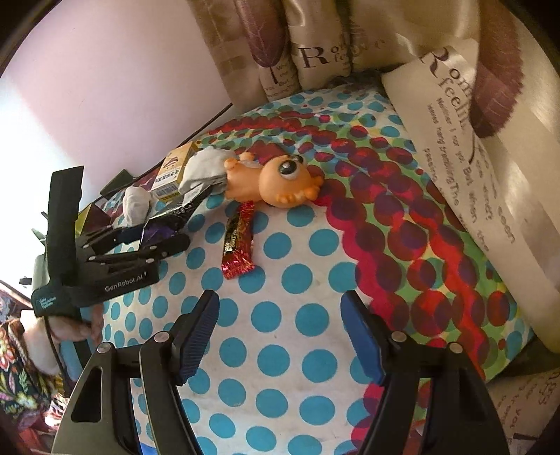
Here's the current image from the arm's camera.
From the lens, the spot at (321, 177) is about 18.5 cm away.
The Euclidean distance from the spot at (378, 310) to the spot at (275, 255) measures 9.2 cm.
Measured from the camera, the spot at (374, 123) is 21.9 cm away.
